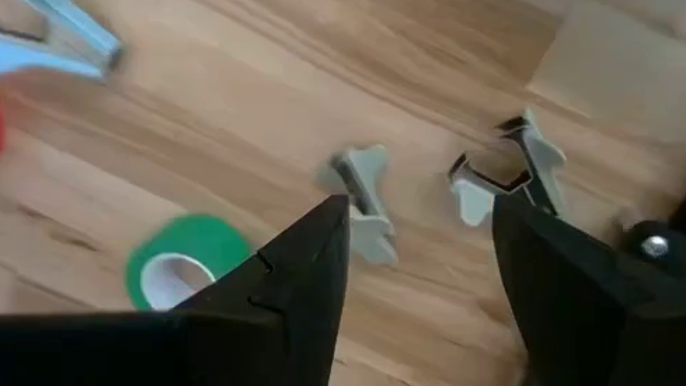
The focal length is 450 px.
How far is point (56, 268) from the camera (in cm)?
27.0
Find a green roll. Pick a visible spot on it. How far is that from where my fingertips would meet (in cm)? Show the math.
Where the fingertips would meet: pixel (426, 212), depth ≈ 10.9 cm
Green roll: pixel (197, 250), depth ≈ 22.7 cm
Forward = object depth - fingertip depth = 22.7 - 10.9 = 11.8 cm
Right of the fingertips ≈ -10.4 cm
Down from the fingertips ≈ 3.9 cm
Distance = √(forward² + right² + down²) = √(11.8² + (-10.4)² + 3.9²) = 16.2 cm
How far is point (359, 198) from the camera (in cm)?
22.9
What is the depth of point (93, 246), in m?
0.262
